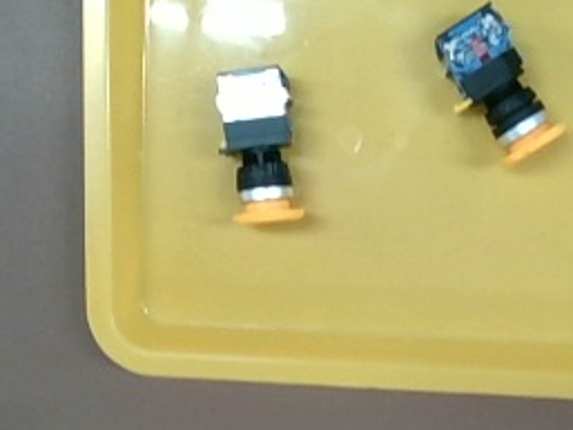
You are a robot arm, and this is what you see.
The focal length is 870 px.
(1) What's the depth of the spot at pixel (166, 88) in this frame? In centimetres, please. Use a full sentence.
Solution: The range from the camera to the spot at pixel (166, 88) is 49.2 centimetres.
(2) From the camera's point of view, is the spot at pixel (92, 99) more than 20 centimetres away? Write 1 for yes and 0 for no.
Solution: 1
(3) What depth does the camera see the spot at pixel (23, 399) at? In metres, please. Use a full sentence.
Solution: The camera is separated from the spot at pixel (23, 399) by 0.510 metres.
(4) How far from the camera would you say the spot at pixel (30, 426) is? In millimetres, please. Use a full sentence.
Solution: In camera coordinates, the spot at pixel (30, 426) has a depth of 510 millimetres.
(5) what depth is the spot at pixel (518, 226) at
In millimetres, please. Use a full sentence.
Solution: Measured from the camera, the spot at pixel (518, 226) is 477 millimetres away.
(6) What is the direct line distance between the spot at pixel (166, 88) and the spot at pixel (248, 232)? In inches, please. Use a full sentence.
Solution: The Euclidean distance from the spot at pixel (166, 88) to the spot at pixel (248, 232) measures 3.6 inches.
